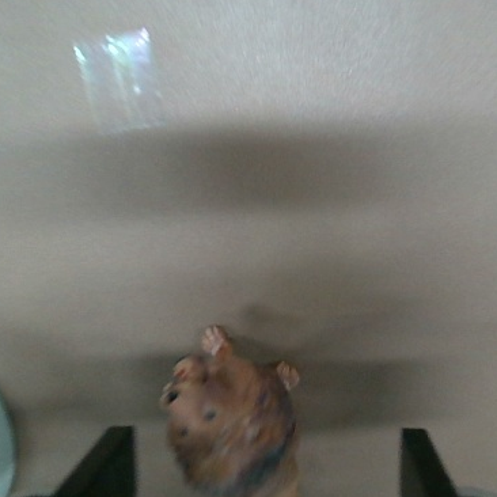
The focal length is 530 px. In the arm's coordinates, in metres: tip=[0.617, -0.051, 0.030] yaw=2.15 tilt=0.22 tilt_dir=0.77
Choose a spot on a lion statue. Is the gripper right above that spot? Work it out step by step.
Lion statue: at (232, 437)
Going straight down, the gripper lands at: (268, 446)
Offset right in the image ~ -0.007 m
Offset up in the image ~ 0.025 m
Image right, in the arm's axes = (cos(yaw), sin(yaw)) = (cos(2.15), sin(2.15)) = (-0.547, 0.837)
Image up, in the arm's axes = (-sin(yaw), cos(yaw)) = (-0.837, -0.547)
Move = offset right * image right + offset up * image up = -0.007 * (-0.547, 0.837) + 0.025 * (-0.837, -0.547) = (-0.017, -0.020) m
Target = tip + move = (0.617, -0.051) + (-0.017, -0.020) = (0.600, -0.071) m
Distance to move = sqrt((-0.017)**2 + (-0.020)**2) = 0.026 m
Lined up (within 0.02 m)? 0.026 >= 0.02, so no
